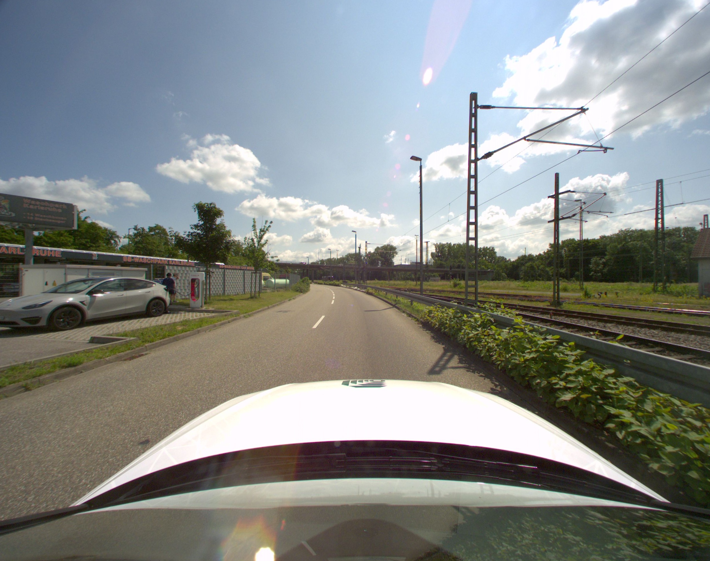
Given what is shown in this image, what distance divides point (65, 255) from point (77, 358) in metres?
28.8

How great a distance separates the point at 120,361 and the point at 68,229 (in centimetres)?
1369

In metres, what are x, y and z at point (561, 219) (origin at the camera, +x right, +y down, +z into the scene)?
(13.02, -3.81, 17.19)

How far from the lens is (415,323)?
29.6ft

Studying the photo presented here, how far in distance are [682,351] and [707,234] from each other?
30981 mm

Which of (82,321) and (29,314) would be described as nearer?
(29,314)

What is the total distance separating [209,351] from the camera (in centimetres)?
600

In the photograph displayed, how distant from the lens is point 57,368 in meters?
4.51

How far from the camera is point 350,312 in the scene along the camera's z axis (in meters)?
12.4

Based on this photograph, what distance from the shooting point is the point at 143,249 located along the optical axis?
56136 mm

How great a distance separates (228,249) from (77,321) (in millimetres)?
7320

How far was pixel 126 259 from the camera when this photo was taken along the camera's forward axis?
28.9m

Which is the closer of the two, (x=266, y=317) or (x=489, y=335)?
(x=489, y=335)

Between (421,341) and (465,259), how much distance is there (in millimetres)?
3590

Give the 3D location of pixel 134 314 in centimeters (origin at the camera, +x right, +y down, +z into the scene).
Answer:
(-853, 132, 1004)

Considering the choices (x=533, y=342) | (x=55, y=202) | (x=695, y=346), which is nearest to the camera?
(x=533, y=342)

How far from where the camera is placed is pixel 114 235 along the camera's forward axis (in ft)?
228

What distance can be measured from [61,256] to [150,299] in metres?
22.4

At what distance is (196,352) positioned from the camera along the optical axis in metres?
5.90

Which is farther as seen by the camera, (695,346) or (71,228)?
(71,228)

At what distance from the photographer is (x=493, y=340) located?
14.3 ft

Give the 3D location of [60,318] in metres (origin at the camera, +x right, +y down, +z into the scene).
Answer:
(-8.88, 1.16, 7.88)

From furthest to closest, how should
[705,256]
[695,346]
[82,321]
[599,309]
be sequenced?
1. [705,256]
2. [599,309]
3. [82,321]
4. [695,346]
